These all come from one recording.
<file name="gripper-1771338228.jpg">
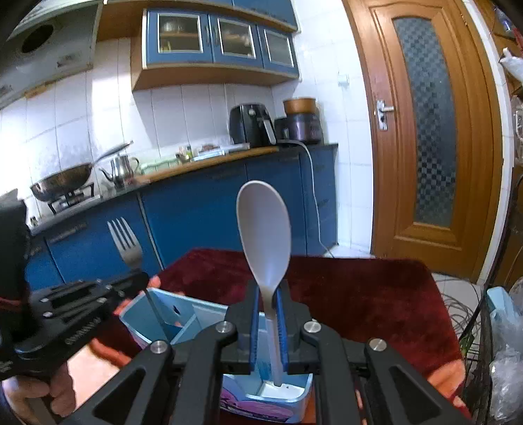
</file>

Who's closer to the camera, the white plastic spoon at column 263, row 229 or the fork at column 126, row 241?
It looks like the white plastic spoon is nearer.
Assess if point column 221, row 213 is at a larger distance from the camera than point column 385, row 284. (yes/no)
yes
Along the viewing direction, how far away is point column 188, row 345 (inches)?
About 2.7 inches from the camera.
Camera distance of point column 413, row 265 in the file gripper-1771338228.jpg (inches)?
It's about 13.2 inches away.
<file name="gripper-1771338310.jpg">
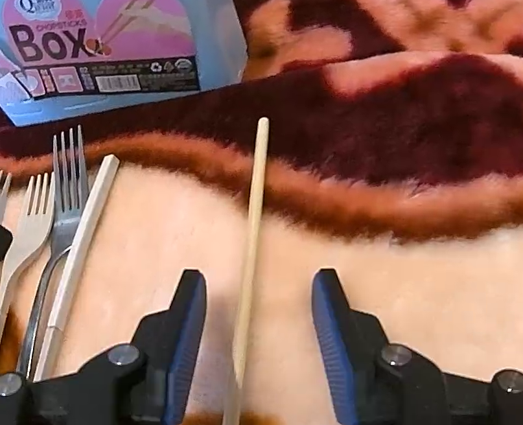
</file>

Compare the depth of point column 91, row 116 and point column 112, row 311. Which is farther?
Point column 91, row 116, I'd say.
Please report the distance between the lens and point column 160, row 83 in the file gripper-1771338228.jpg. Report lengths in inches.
Close to 38.0 inches.
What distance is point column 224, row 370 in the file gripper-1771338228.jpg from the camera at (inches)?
2.4 inches, roughly.
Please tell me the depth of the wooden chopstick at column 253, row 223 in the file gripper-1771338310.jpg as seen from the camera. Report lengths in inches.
5.8 inches or so.
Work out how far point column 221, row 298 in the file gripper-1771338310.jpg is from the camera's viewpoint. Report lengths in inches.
Approximately 5.4 inches.
